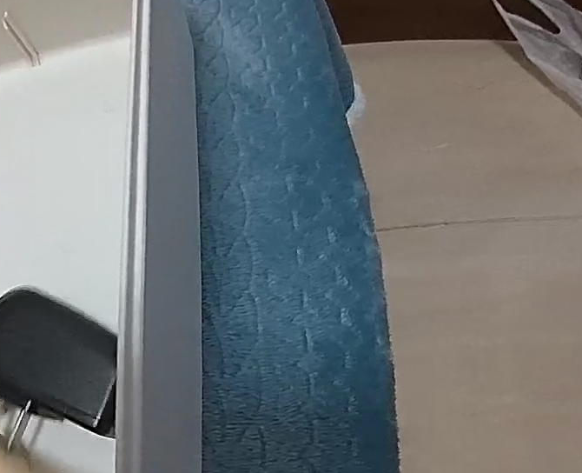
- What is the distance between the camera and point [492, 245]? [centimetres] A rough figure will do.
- 90 cm
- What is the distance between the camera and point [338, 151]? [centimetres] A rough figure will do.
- 20 cm
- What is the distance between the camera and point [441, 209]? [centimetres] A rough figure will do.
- 93 cm
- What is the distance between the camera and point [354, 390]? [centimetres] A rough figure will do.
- 16 cm
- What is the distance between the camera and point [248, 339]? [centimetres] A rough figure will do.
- 17 cm
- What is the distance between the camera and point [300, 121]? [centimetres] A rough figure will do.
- 20 cm
